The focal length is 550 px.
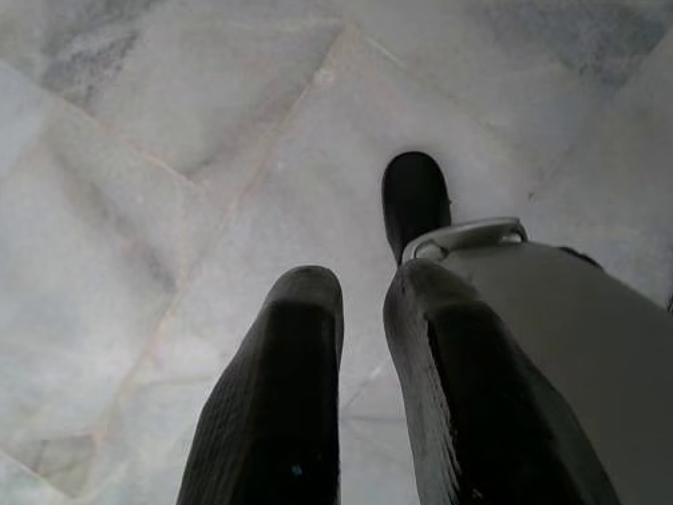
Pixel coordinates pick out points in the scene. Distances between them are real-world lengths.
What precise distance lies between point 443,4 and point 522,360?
23.85 inches

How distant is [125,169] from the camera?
0.663 metres

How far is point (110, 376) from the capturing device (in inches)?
27.91

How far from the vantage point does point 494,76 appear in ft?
1.976

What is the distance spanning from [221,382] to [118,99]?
0.659 m

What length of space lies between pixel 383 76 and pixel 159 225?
1.051 ft

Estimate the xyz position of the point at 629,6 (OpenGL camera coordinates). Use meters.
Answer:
(0.309, 0.261, -0.578)

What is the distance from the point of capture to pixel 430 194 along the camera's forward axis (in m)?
0.606

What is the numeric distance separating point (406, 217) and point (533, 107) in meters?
0.185

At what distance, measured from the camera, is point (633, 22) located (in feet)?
1.904

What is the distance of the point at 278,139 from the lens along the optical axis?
0.637 m

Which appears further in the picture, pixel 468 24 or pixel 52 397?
pixel 52 397

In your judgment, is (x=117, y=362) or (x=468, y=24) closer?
(x=468, y=24)

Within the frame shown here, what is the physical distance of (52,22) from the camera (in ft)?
2.114

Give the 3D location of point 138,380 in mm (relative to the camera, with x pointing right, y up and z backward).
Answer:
(-255, -165, -704)

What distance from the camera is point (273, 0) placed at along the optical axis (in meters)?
0.614

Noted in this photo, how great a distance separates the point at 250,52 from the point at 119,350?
0.407 m

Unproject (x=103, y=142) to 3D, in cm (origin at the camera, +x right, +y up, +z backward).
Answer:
(-28.4, 13.5, -66.1)

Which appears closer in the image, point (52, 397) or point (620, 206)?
point (620, 206)

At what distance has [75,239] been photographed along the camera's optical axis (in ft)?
2.250

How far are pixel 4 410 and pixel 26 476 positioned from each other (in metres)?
0.096
